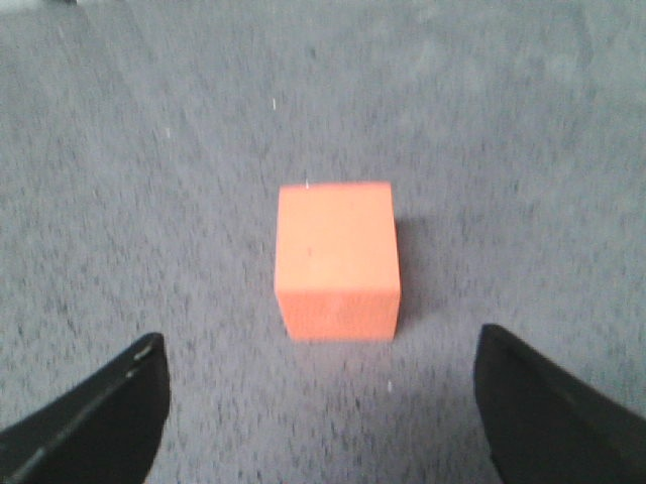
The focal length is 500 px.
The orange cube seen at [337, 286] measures 2.3 in across.
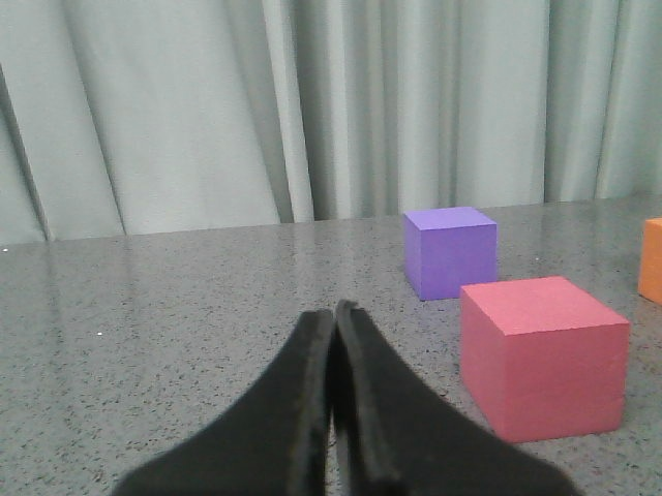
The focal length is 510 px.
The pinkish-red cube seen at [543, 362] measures 3.4 in across.
